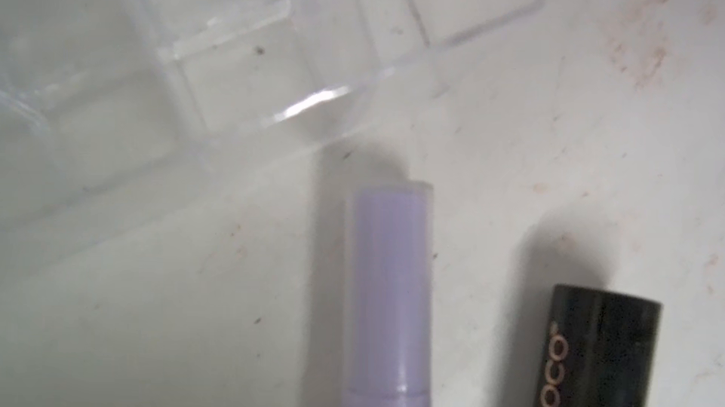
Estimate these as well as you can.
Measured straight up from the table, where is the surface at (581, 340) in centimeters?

1.6

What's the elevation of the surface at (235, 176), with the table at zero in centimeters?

0.0

